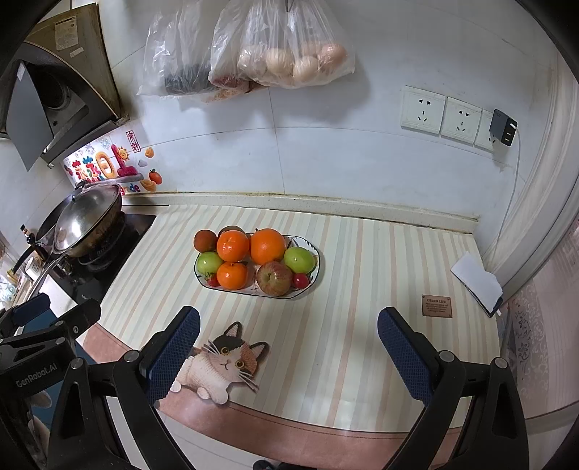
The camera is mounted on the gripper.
**Question:** Out of the white oval plate seen at 315,273 and pixel 392,399, which one is the farther away?
**Answer:** white oval plate seen at 315,273

**Question:** Is the white paper seen at 475,280 out past 200 mm from the camera? Write 1 for yes and 0 for no.
**Answer:** 1

**Question:** Tell me the distance between the camera and pixel 351,80. Answer in millimeters. A rough figure will do. Leave out the unit.
**Answer:** 317

**Question:** need distance the white oval plate seen at 315,273 to pixel 344,428
Answer in millimeters. A rough figure will do. Leave out the unit.
**Answer:** 295

**Question:** I'm wondering how far the red apple seen at 273,278 is from the small brown label seen at 437,305. Answer in millimeters. A rough figure will do. Leave out the unit.
**Answer:** 337

**Question:** distance from camera to pixel 344,428 (millimeters)? A rough figure will do. Leave out the unit.
**Answer:** 257

